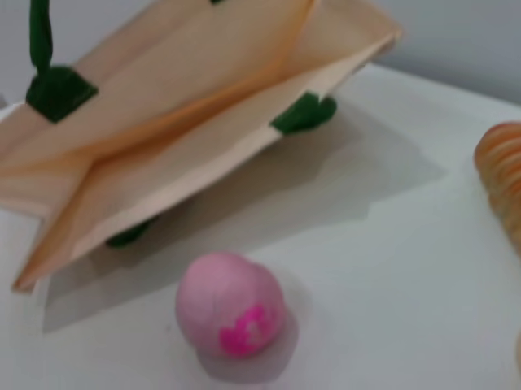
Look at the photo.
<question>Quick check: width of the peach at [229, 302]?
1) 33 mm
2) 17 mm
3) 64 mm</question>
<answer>3</answer>
